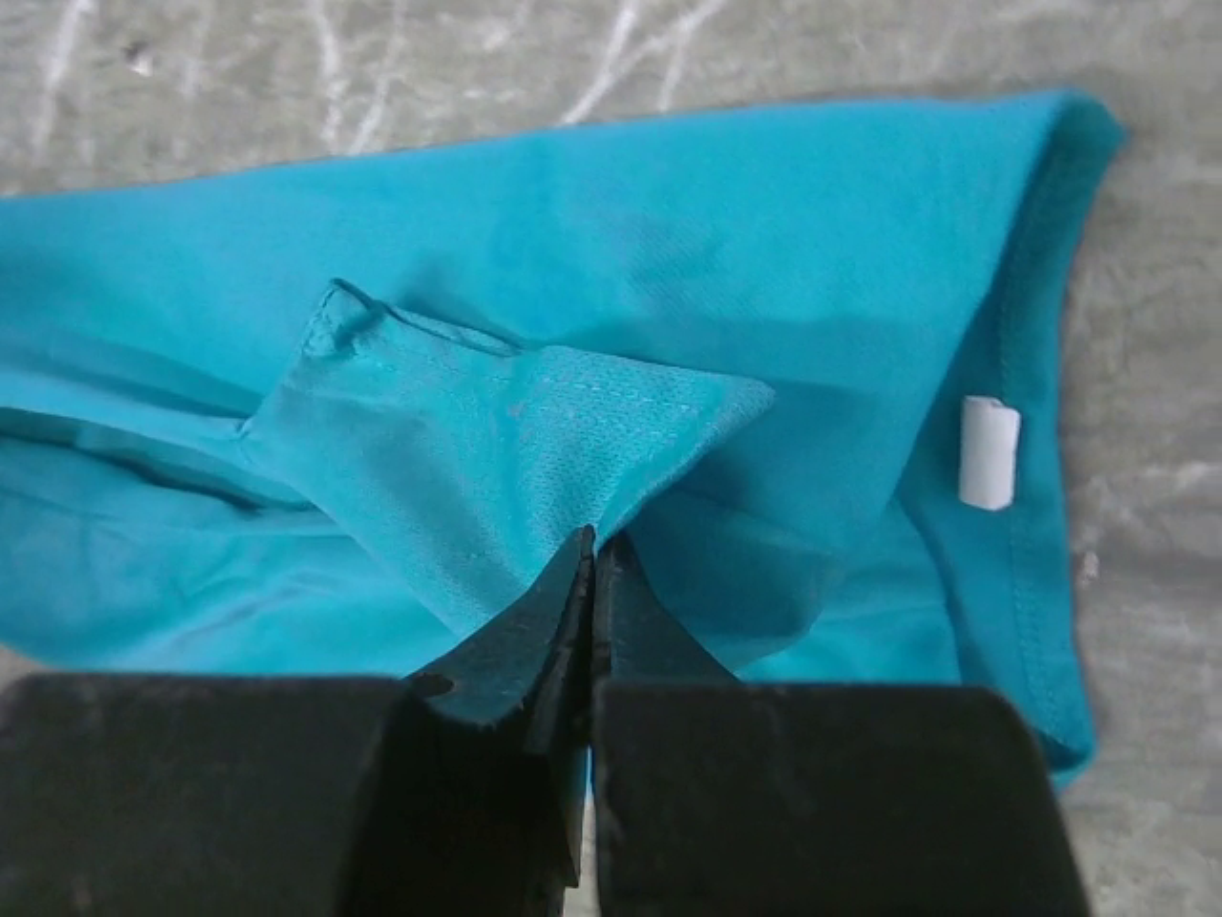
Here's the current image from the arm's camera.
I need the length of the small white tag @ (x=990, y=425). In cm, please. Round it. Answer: At its longest, the small white tag @ (x=990, y=425) measures roughly 3 cm.
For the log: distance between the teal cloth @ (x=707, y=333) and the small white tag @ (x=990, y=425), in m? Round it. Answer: The straight-line distance between the teal cloth @ (x=707, y=333) and the small white tag @ (x=990, y=425) is 0.08 m.
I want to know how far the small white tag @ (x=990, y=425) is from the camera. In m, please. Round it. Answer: The z-distance from the camera to the small white tag @ (x=990, y=425) is 0.18 m.
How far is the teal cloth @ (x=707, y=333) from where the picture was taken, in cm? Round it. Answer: Looking through the camera, the teal cloth @ (x=707, y=333) is about 21 cm away.
